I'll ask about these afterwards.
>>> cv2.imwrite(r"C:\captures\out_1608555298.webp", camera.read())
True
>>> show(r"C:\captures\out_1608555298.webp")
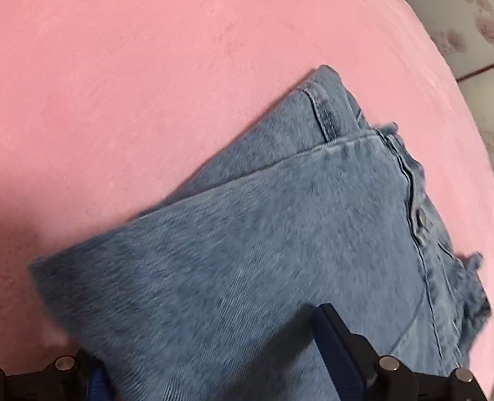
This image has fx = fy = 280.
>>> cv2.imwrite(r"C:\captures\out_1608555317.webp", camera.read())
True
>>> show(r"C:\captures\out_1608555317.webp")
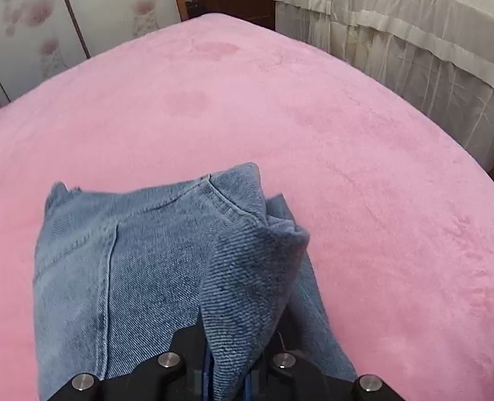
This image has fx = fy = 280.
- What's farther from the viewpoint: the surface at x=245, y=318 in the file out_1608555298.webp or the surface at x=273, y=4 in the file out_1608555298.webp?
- Of the surface at x=245, y=318 in the file out_1608555298.webp and the surface at x=273, y=4 in the file out_1608555298.webp, the camera is farther from the surface at x=273, y=4 in the file out_1608555298.webp.
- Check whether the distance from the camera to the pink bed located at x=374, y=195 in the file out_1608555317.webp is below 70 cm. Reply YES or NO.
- YES
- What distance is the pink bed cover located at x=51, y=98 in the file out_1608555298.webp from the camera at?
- The distance from the camera to the pink bed cover located at x=51, y=98 in the file out_1608555298.webp is 10.3 cm.
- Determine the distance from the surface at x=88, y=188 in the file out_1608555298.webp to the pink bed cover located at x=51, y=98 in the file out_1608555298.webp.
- A string stretched from the surface at x=88, y=188 in the file out_1608555298.webp to the pink bed cover located at x=51, y=98 in the file out_1608555298.webp would measure 5.0 cm.
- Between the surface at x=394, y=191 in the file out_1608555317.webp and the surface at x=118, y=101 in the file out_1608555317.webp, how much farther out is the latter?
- With the surface at x=394, y=191 in the file out_1608555317.webp set to zero depth, the surface at x=118, y=101 in the file out_1608555317.webp sits at 30.3 cm.
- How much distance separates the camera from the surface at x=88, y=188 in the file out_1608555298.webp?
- The distance between the lens and the surface at x=88, y=188 in the file out_1608555298.webp is 10.4 cm.
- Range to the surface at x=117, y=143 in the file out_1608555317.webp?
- The surface at x=117, y=143 in the file out_1608555317.webp sits 54.6 cm from the camera.
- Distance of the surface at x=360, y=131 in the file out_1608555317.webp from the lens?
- The image puts the surface at x=360, y=131 in the file out_1608555317.webp at a depth of 49.6 cm.
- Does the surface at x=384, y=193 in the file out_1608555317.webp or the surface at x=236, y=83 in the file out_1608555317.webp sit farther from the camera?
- Measured from the camera, the farther of the surface at x=384, y=193 in the file out_1608555317.webp and the surface at x=236, y=83 in the file out_1608555317.webp is the surface at x=236, y=83 in the file out_1608555317.webp.
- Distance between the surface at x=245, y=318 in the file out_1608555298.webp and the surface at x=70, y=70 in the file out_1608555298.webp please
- As the crow flies, the surface at x=245, y=318 in the file out_1608555298.webp to the surface at x=70, y=70 in the file out_1608555298.webp is 14.7 cm.
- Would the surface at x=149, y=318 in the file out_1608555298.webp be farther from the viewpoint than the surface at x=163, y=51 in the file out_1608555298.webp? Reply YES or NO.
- NO
